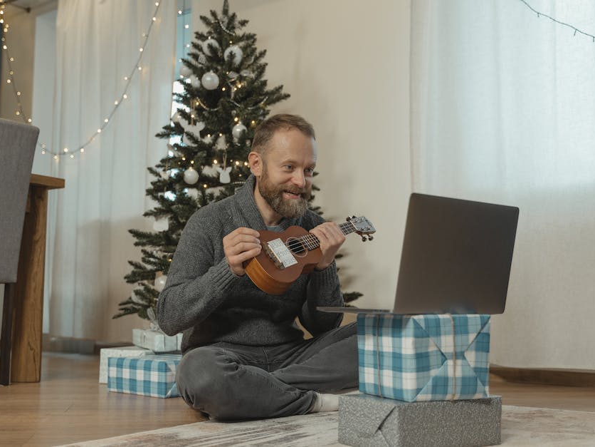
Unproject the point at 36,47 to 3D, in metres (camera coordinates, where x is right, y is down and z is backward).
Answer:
(-1.86, -1.25, -5.00)

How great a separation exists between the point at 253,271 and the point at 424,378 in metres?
0.50

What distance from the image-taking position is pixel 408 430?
1.26 m

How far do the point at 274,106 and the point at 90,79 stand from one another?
4.58 feet

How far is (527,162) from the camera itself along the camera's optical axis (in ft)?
8.75

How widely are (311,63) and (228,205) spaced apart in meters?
1.77

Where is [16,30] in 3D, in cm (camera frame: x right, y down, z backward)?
(-207, -142, -516)

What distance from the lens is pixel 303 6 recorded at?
3.56 metres

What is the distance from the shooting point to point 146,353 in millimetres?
2521

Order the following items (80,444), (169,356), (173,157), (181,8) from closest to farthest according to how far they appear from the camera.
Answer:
(80,444) < (169,356) < (173,157) < (181,8)

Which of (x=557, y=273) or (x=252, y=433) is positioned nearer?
(x=252, y=433)

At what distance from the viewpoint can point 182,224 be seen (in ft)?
9.92

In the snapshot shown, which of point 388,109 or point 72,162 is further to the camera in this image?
point 72,162

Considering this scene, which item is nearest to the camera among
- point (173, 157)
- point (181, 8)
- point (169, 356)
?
point (169, 356)

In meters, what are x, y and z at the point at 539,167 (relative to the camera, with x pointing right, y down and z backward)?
(0.90, -0.21, -2.64)

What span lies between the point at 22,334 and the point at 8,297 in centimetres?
19

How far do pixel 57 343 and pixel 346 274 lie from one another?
6.94 feet

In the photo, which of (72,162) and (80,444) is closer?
(80,444)

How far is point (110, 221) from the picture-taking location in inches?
163

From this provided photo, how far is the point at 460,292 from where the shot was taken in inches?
53.6

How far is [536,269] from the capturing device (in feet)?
8.53

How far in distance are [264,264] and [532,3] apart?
68.0 inches

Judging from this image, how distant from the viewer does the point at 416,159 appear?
2.91 meters
